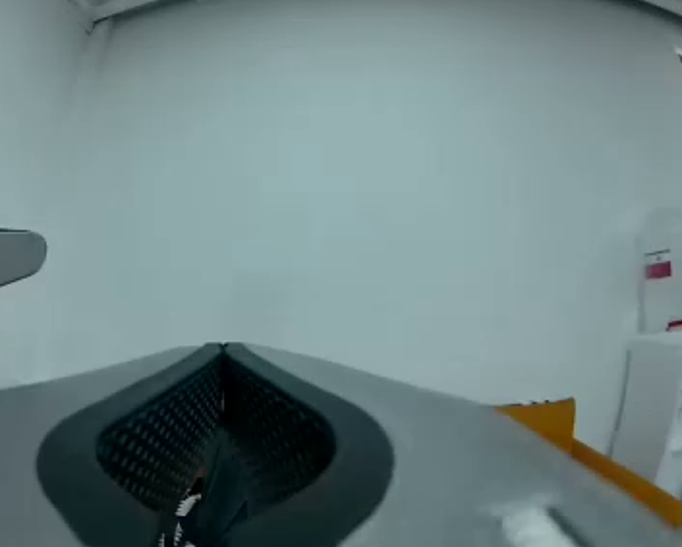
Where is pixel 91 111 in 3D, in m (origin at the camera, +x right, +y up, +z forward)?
(-1.295, 0.847, 1.005)

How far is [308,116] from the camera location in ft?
3.521

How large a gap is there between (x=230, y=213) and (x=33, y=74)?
4.306ft

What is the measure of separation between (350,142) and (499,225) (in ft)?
2.079

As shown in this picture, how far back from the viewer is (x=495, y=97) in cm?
111.7

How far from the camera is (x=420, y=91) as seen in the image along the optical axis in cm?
110.1

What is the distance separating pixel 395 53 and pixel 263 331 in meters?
1.276

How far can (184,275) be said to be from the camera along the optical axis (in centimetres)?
103.3

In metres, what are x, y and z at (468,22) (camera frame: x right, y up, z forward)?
(0.716, 1.112, 1.124)

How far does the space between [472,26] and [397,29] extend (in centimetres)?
38.4

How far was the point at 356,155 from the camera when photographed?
42.49 inches

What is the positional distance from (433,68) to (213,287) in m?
1.290

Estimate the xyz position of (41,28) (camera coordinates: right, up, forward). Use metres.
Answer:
(-1.435, 1.225, 0.597)

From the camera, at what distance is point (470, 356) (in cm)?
108.4

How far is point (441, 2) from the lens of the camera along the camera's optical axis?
1.122 m

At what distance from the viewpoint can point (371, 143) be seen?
108.4 centimetres

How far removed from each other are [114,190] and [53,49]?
963 mm

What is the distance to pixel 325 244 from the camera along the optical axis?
106.4cm
